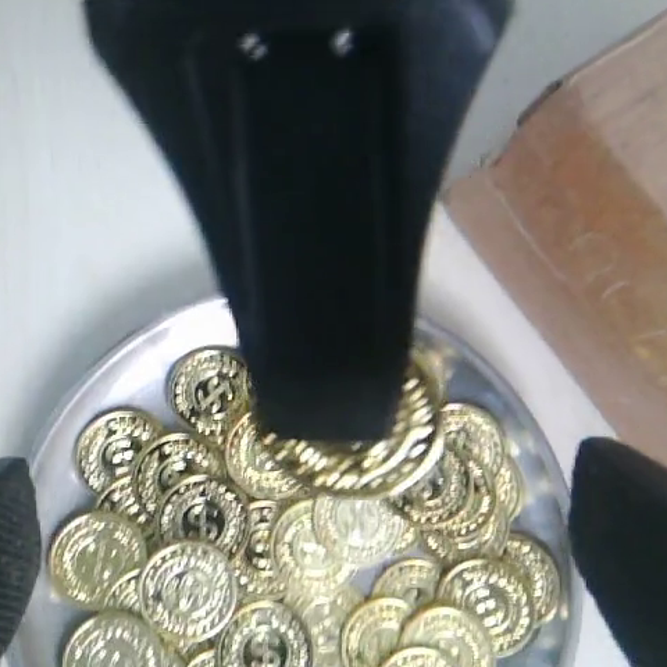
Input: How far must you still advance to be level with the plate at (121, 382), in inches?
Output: 5.2 in more.
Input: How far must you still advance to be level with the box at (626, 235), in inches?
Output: 3.4 in more.
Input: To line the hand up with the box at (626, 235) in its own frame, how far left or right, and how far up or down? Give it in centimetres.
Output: Move the gripper 9.4 cm right and 2.4 cm up.
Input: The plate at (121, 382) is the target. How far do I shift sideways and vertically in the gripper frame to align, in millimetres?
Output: It's 64 mm left and 44 mm down.
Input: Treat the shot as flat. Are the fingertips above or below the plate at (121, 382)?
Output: The fingertips appear below the plate at (121, 382) in the shot.
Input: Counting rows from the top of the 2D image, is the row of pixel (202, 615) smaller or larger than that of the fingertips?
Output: The row number is larger for pixel (202, 615).
